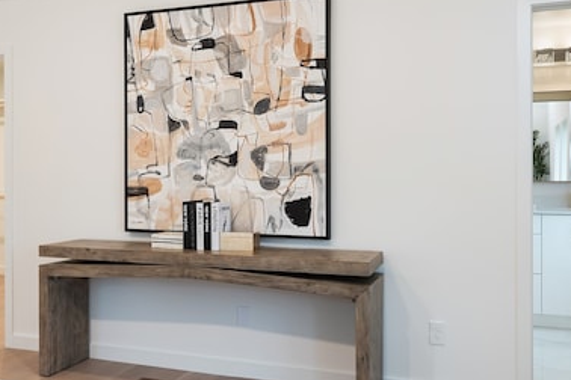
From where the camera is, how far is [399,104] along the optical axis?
2731 mm

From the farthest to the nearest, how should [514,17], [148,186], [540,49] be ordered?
[540,49], [148,186], [514,17]

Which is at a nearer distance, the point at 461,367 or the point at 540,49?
the point at 461,367

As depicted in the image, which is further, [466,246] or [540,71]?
[540,71]

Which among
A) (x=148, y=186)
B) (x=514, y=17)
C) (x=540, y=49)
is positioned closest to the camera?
(x=514, y=17)

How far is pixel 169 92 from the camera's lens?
10.3 feet

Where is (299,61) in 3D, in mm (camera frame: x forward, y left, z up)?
(2869, -77, 673)

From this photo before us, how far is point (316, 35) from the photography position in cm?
283

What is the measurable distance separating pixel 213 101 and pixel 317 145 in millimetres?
653

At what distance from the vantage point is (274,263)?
8.46 ft

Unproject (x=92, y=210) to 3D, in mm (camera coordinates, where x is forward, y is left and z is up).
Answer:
(3388, 1171, -125)

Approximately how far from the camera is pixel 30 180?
3553 millimetres

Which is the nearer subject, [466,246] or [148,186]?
[466,246]

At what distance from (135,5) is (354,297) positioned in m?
2.15

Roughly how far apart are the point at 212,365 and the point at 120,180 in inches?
47.9

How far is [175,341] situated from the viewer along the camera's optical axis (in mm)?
3216

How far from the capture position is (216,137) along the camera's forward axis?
3.05m

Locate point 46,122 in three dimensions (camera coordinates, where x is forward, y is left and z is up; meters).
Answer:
(3.51, 1.50, 0.42)

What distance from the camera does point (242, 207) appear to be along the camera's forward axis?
300 cm

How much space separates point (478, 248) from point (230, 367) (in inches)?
59.0

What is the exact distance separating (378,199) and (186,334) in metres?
1.37

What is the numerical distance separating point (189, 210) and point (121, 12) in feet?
4.36

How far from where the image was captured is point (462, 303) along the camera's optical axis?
104 inches
